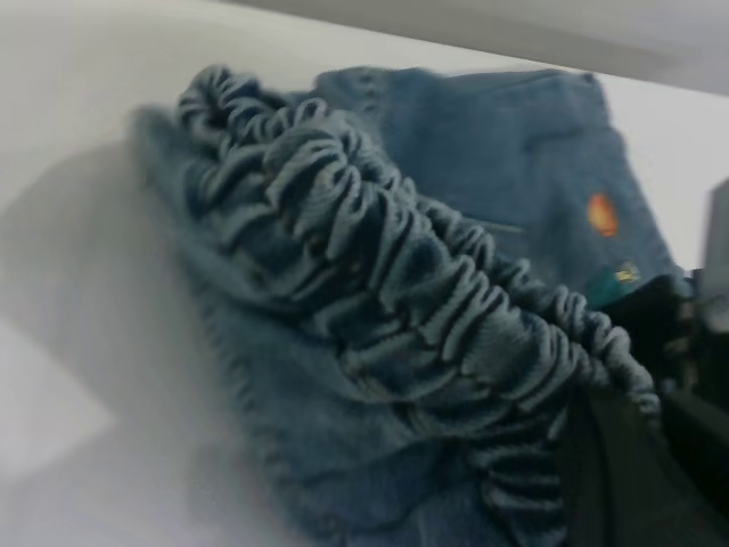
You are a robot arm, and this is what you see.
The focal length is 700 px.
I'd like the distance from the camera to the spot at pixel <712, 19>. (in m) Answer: 0.630 m
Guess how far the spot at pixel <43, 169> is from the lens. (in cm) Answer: 24.3 cm
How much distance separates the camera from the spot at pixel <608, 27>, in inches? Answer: 23.3 in
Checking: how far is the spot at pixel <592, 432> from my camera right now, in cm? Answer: 11.1 cm
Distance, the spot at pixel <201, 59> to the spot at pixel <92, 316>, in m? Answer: 0.122 m
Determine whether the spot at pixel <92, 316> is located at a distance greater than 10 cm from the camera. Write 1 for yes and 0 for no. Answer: 1
